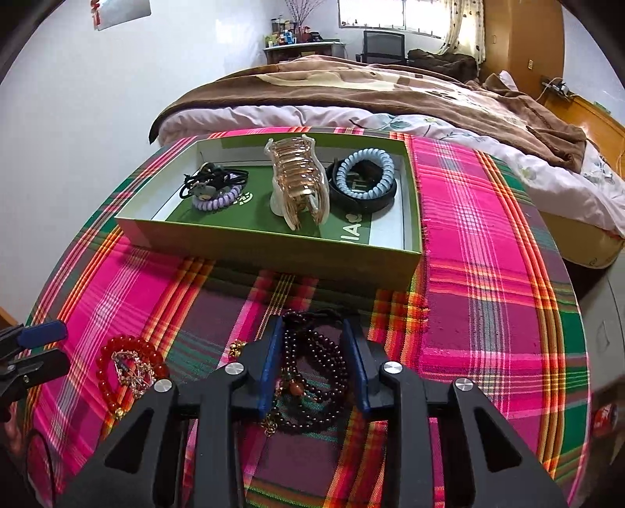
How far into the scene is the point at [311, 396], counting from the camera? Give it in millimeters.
106 mm.

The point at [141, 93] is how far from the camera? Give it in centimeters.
Maybe 88.2 cm.

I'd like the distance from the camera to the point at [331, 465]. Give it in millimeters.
I'd estimate 83 mm.

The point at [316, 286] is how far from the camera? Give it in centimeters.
About 14.7 cm from the camera.

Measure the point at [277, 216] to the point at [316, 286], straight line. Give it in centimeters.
About 7.3 cm, straight-line.

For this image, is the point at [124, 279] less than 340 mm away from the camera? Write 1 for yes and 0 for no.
1

